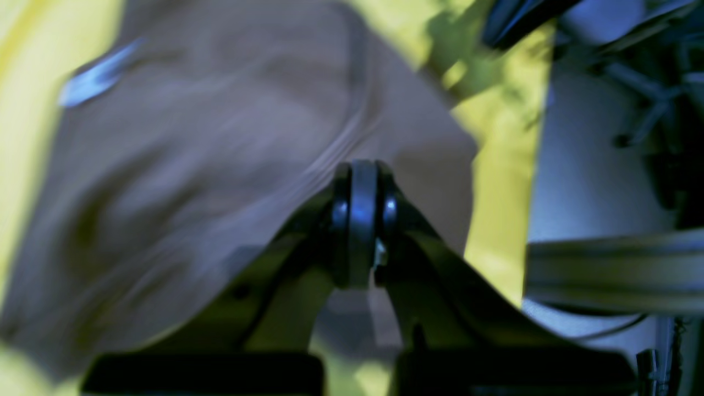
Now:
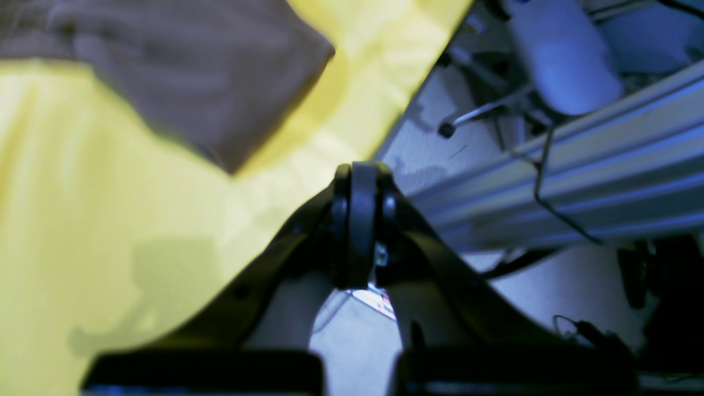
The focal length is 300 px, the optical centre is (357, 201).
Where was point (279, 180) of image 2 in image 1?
hidden
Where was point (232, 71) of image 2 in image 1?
hidden
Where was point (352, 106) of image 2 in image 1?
[492, 200]
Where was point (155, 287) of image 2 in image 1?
out of view
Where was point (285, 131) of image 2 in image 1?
hidden
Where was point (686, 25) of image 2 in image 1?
out of view
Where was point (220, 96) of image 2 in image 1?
hidden
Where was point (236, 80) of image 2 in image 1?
hidden
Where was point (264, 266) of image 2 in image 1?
on the gripper
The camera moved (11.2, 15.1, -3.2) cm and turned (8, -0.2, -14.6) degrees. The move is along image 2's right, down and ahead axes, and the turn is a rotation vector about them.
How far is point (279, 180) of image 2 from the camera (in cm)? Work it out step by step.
Match in image 1: hidden, so can't triangulate
Estimated depth ~ 23.2 cm
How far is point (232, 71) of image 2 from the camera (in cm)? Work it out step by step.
Match in image 1: hidden, so can't triangulate
Estimated depth ~ 24.1 cm
